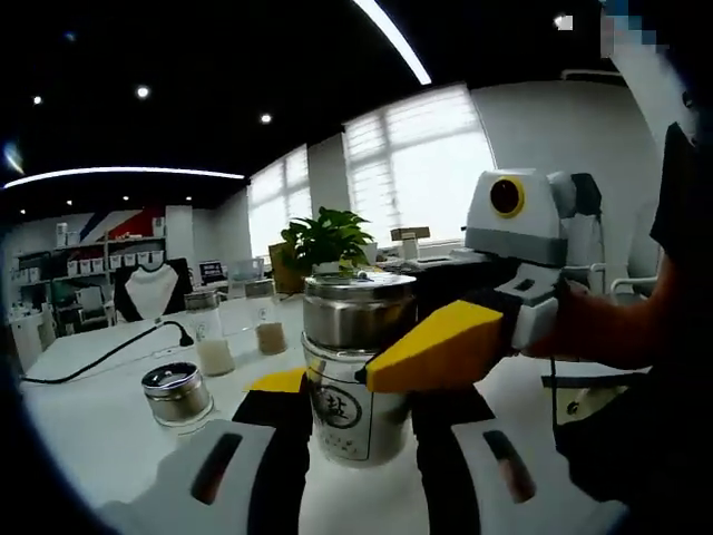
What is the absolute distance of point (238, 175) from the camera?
3.46 metres

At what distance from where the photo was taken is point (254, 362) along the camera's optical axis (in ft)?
1.04

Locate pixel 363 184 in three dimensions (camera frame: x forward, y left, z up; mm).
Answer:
(2671, 3, 966)

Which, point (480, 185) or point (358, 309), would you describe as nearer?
point (358, 309)

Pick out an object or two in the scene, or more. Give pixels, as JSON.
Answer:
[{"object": "black cable", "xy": [106, 354]}, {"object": "bottle", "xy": [359, 373]}, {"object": "white table", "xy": [100, 390]}, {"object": "short tin", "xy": [176, 392]}]

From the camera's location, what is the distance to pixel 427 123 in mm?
2174

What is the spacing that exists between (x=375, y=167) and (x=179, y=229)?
13.916 ft

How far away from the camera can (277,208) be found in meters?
3.54

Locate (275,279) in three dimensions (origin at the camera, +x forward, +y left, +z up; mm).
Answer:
(1125, 445, -67)

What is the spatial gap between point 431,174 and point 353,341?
248.2 cm

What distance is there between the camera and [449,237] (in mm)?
2220

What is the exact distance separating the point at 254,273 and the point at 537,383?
262.9cm

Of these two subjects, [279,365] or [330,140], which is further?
[330,140]

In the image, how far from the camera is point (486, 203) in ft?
0.47

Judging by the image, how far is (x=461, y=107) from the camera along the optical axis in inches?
76.37

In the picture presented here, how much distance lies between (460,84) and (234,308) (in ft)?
9.61

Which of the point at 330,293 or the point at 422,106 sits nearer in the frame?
the point at 330,293

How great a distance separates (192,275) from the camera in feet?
8.26
